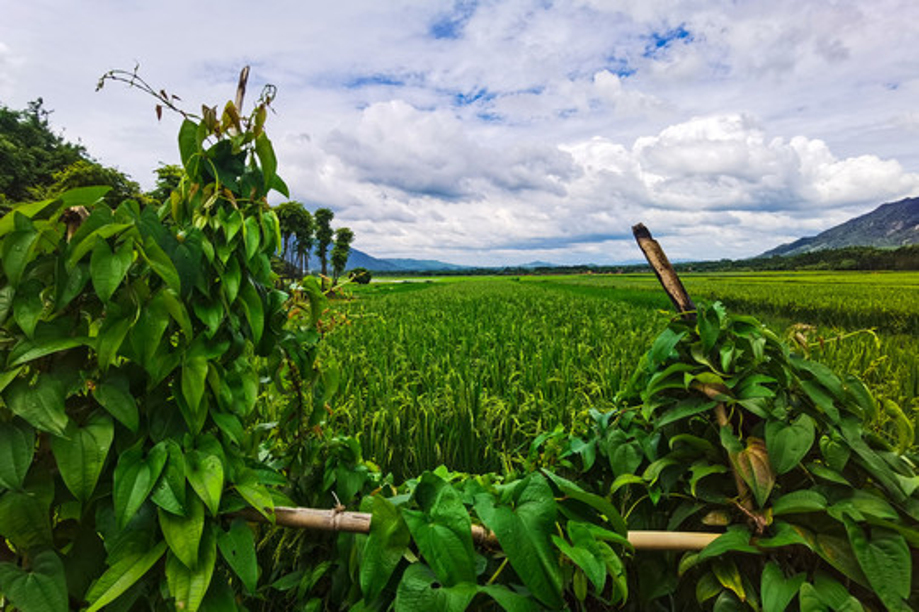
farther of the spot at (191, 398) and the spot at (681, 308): the spot at (681, 308)
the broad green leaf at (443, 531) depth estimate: 91 cm
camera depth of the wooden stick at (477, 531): 101 cm
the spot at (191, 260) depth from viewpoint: 98 cm
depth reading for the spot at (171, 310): 92 cm
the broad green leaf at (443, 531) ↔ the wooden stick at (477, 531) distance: 13 cm
